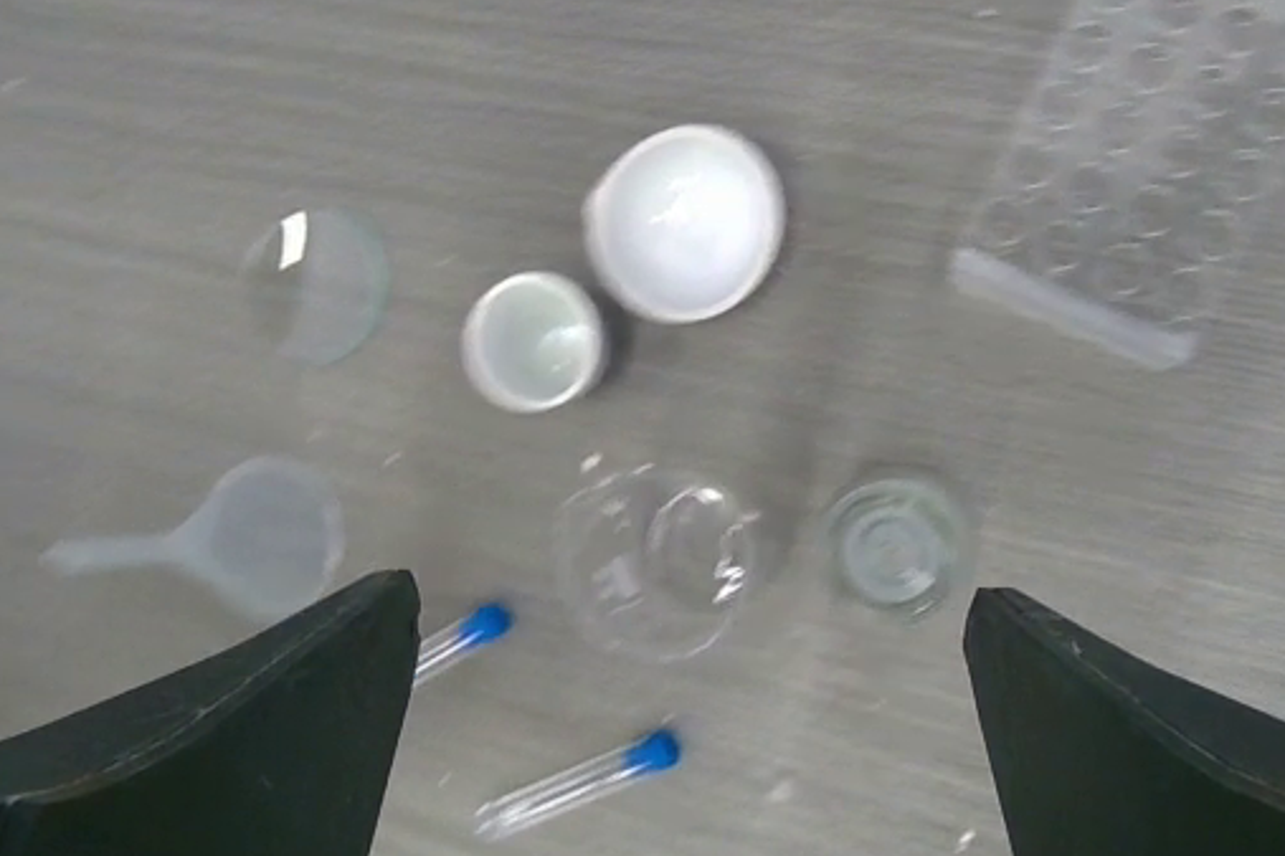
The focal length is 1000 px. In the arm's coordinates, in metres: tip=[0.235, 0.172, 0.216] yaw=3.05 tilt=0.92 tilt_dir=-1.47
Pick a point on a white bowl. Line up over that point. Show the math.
White bowl: pixel (688, 208)
Where the gripper would land: (835, 549)
Error right in the picture ≈ -0.048 m
Error up in the picture ≈ 0.116 m
Picture right, in the arm's axes = (cos(yaw), sin(yaw)) = (cos(3.05), sin(3.05)) = (-0.996, 0.091)
Picture up, in the arm's axes = (-sin(yaw), cos(yaw)) = (-0.091, -0.996)
Move = error right × picture right + error up × picture up = -0.048 × (-0.996, 0.091) + 0.116 × (-0.091, -0.996) = (0.037, -0.120) m
Target = tip + move = (0.235, 0.172) + (0.037, -0.120) = (0.272, 0.052) m
Distance to move = √(0.037² + (-0.120)²) = 0.126 m
Lined up before the move (within 0.02 m)? 0.126 ≥ 0.02, so no
